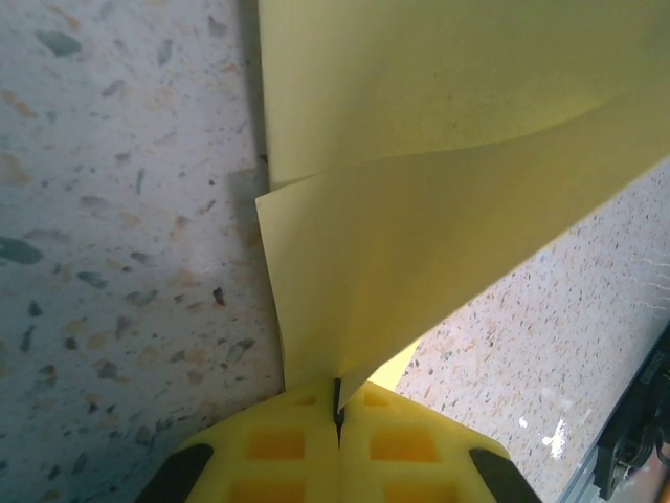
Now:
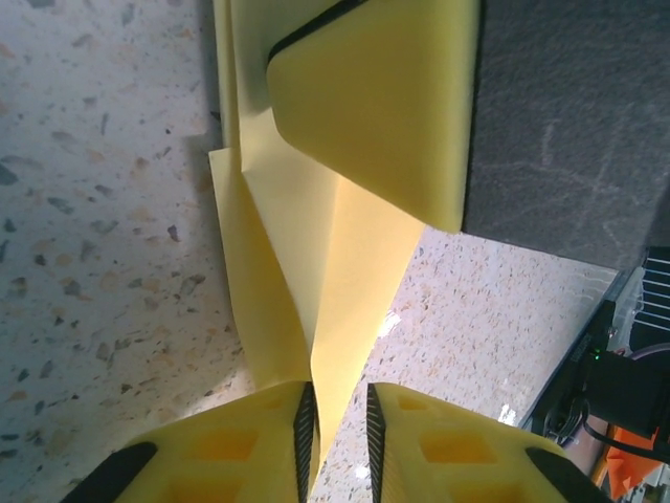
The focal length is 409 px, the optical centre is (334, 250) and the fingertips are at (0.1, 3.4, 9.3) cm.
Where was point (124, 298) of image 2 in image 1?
[165, 374]
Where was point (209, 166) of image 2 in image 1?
[257, 214]
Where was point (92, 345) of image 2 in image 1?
[131, 429]
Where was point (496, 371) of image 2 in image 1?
[563, 402]
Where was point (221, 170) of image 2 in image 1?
[269, 214]
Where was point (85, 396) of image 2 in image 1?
[124, 486]
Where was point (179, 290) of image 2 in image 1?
[226, 358]
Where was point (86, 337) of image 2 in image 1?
[124, 422]
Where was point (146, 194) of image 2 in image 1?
[187, 256]
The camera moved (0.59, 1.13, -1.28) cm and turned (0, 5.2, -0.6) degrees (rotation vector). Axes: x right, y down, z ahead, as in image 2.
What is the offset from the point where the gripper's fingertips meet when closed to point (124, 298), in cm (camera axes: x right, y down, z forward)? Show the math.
Same point in image 1: (165, 374)
Lens distortion: small
Corrected for the turn = (165, 374) rotated by (0, -5.2, 0.6) degrees = (118, 377)
Shift in y = 377 − 298 = 79 px
Pixels from centre = 377 − 250 = 127 px
Depth = (focal length × move down − pixels from centre × move ahead) / shift = (409 × 1.13 − 127 × (-1.28)) / 79 = (462.17 − (-162.56)) / 79 = 624.73 / 79 = 7.9 cm
Right of the camera = (x − centre x) × depth / focal length = (124 − 334) × 7.9 / 409 = -4.1 cm
Down from the camera = (y − centre y) × depth / focal length = (298 − 250) × 7.9 / 409 = 0.9 cm
Offset = (right, down, depth) − fingertips = (-4.1, 0.9, 7.9) − (0.1, 3.4, 9.3) = (-4.2, -2.5, -1.4) cm
Between the fingers? no
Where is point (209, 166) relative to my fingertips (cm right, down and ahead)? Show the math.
Same point in image 1: (257, 214)
Lens distortion: small
Corrected for the turn = (257, 214) rotated by (0, -5.2, 0.6) degrees = (218, 212)
Shift in y = 212 − 166 = 46 px
Pixels from centre = 212 − 250 = -38 px
Depth = (focal length × move down − pixels from centre × move ahead) / shift = (409 × 1.13 − (-38) × (-1.28)) / 46 = (462.17 − 48.64) / 46 = 413.53 / 46 = 9.0 cm
Right of the camera = (x − centre x) × depth / focal length = (209 − 334) × 9.0 / 409 = -2.8 cm
Down from the camera = (y − centre y) × depth / focal length = (166 − 250) × 9.0 / 409 = -1.8 cm
Offset = (right, down, depth) − fingertips = (-2.8, -1.8, 9.0) − (0.1, 3.4, 9.3) = (-2.9, -5.2, -0.3) cm
Between the fingers? no
